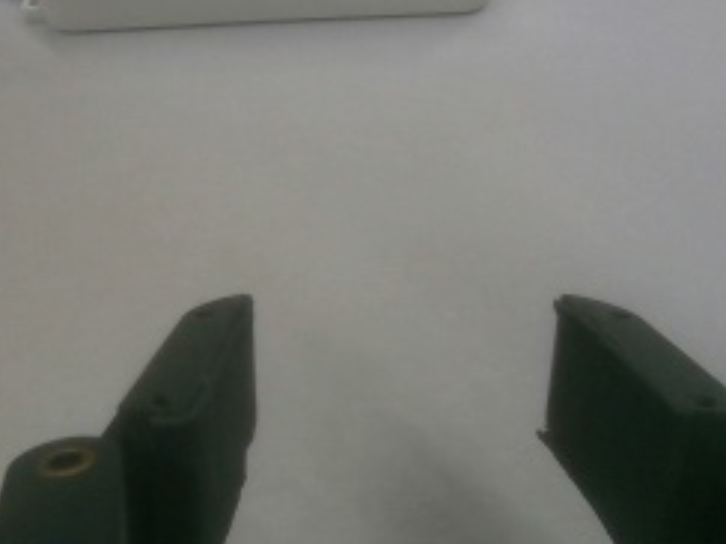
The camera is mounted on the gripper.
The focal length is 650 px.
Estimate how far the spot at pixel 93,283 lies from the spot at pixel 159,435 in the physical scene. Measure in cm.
11.1 centimeters
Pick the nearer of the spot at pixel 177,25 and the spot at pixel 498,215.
the spot at pixel 498,215
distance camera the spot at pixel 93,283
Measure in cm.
16.6 centimeters
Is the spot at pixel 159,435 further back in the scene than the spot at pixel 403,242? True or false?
false
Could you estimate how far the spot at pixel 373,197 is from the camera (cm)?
18.6 centimeters
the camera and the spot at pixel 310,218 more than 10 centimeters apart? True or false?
true
